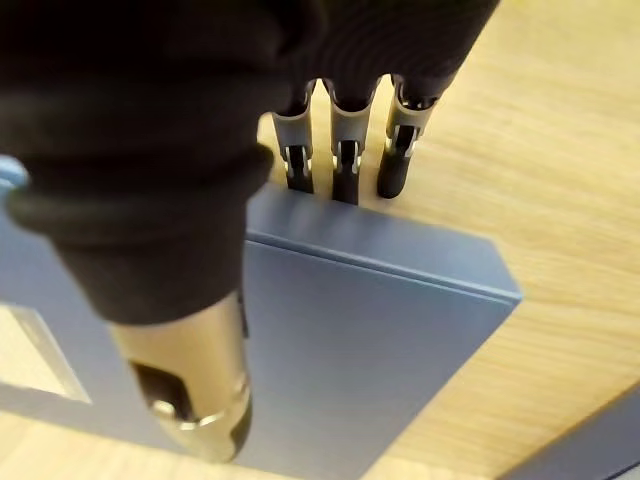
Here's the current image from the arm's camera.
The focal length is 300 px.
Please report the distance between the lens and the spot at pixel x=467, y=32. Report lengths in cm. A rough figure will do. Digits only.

5

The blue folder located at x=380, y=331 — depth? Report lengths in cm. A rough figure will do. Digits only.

13

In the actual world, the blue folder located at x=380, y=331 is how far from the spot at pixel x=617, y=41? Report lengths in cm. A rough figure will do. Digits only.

13

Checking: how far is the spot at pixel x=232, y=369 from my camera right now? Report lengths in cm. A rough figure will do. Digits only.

7

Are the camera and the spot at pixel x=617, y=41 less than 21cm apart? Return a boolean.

True

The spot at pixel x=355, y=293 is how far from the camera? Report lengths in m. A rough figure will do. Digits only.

0.12

